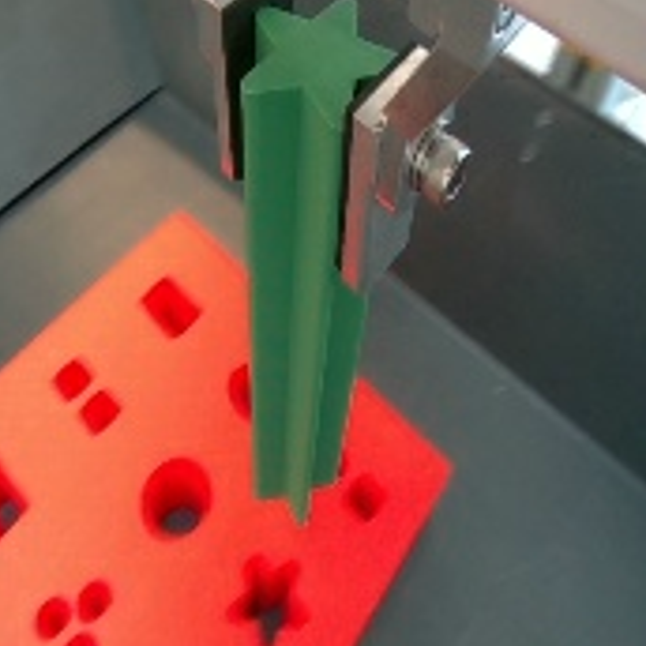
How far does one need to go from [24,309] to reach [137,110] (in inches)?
7.58

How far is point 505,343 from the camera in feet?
1.462

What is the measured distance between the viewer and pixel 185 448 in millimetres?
329

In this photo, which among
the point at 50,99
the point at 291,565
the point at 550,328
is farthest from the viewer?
the point at 50,99

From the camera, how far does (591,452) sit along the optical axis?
429 millimetres

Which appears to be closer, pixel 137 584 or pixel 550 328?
pixel 137 584

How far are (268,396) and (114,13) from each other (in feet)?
1.460

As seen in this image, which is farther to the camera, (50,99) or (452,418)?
(50,99)

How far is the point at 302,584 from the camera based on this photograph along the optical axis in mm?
304

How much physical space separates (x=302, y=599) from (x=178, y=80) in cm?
38.6

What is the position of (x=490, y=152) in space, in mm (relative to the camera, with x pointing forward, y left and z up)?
(405, -112, 87)

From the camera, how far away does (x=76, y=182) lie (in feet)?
1.585

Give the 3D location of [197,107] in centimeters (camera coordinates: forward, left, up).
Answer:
(53.7, 11.8, 15.1)

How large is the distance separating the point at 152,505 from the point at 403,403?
0.611 feet

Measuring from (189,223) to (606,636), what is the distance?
1.094 ft

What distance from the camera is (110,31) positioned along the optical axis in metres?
0.521

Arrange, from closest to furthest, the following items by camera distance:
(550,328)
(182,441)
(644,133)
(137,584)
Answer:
(137,584) → (182,441) → (644,133) → (550,328)

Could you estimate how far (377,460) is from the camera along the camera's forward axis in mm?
345

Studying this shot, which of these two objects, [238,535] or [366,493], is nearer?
[238,535]

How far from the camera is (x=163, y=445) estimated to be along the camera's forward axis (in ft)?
1.078

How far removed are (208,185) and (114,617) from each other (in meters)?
0.297

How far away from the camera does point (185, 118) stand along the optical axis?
541 mm

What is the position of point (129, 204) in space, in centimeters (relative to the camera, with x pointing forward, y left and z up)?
(47.9, 16.2, 7.4)
